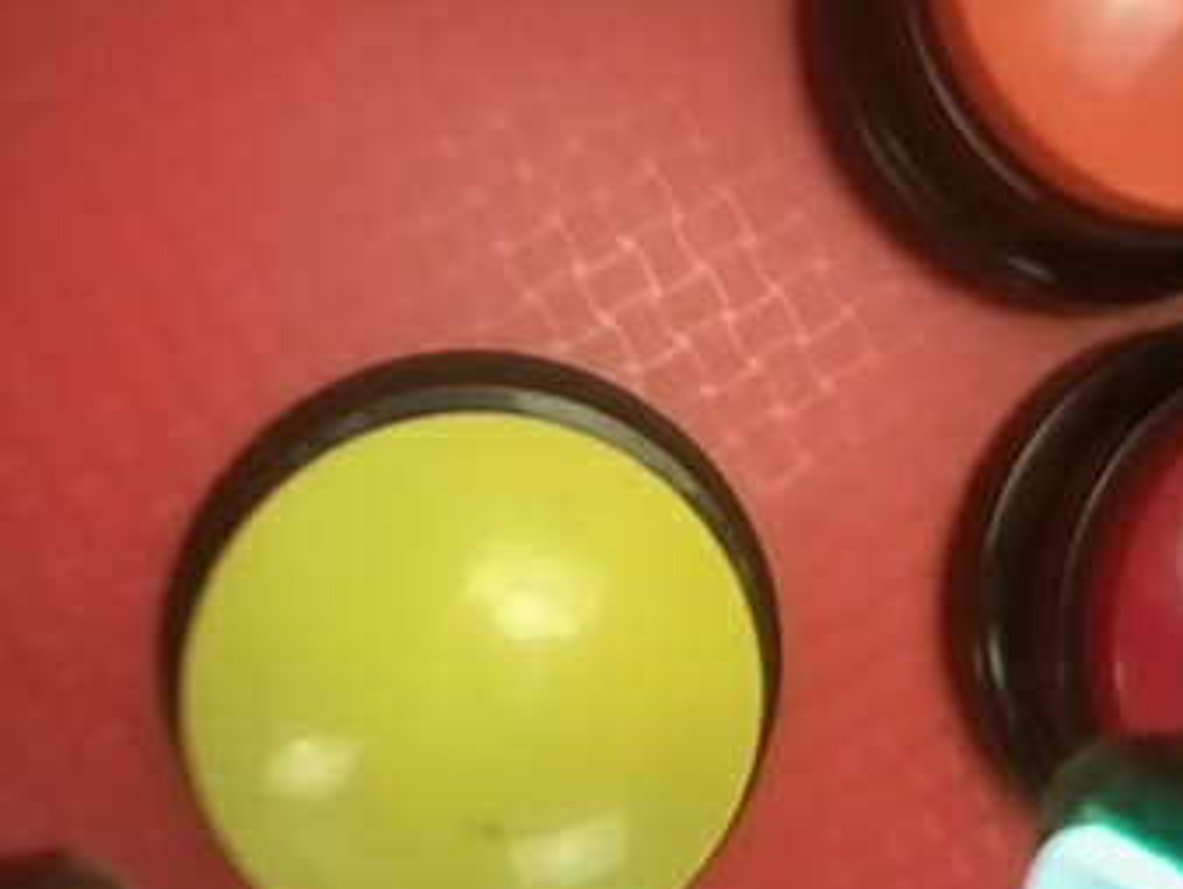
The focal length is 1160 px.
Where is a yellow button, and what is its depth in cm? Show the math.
Pixel: (474, 705)
Opposite edges: (180, 698), (761, 698)
Size in the image = 761 − 180 = 581 px
Physical size ≈ 7.0 cm
Depth = focal length × physical size / size in the image = 1160 × 7.0 / 581 = 14.0 cm
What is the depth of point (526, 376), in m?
0.156
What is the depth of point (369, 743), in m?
0.134
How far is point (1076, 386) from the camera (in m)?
0.168
